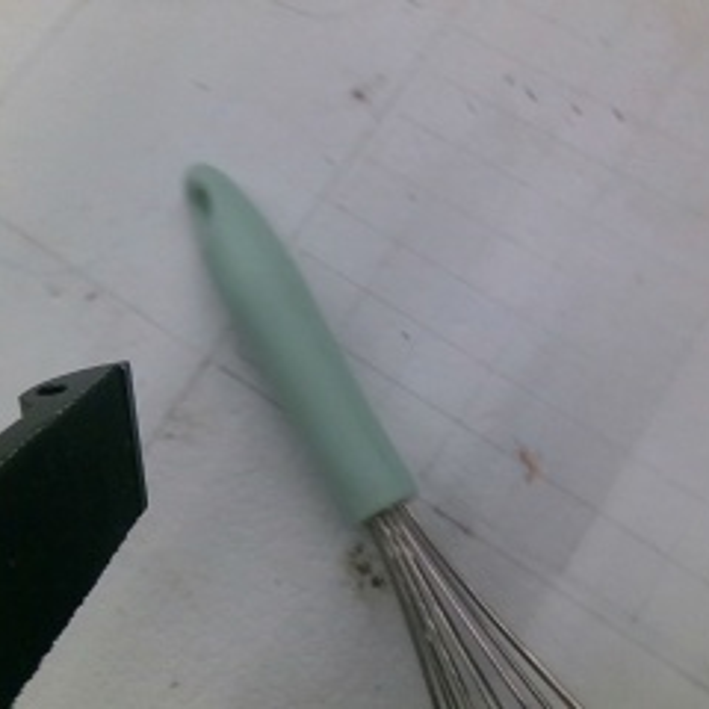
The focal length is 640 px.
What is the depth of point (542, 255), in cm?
20.6
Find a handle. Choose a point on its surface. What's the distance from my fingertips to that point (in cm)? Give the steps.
Where the fingertips would meet: at (438, 397), depth ≈ 11.4 cm
Handle: at (261, 282), depth ≈ 20.2 cm
Ahead = object depth - fingertip depth = 20.2 - 11.4 = 8.8 cm
Right of the fingertips ≈ -4.8 cm
Down from the fingertips ≈ -3.0 cm
Straight-line distance = √(ahead² + right² + down²) = √(8.8² + (-4.8)² + (-3.0)²) = 10.5 cm
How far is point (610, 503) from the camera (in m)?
0.187
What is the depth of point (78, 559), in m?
0.080
